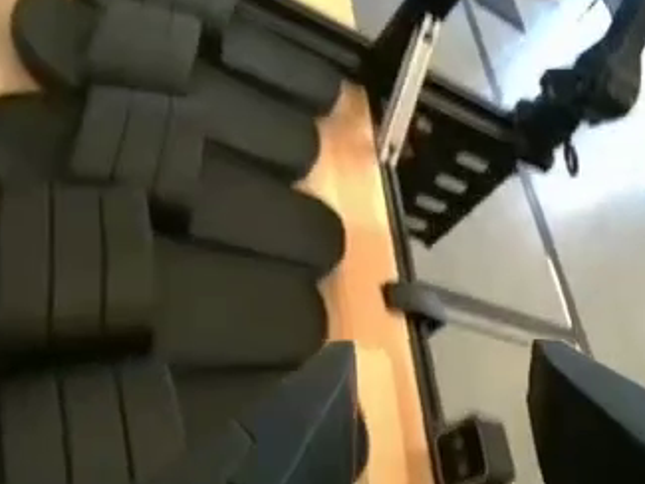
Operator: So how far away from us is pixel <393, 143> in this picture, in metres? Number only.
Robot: 0.651
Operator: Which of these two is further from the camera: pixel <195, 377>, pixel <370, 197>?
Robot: pixel <370, 197>
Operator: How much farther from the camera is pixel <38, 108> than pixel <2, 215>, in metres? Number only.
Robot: 0.084
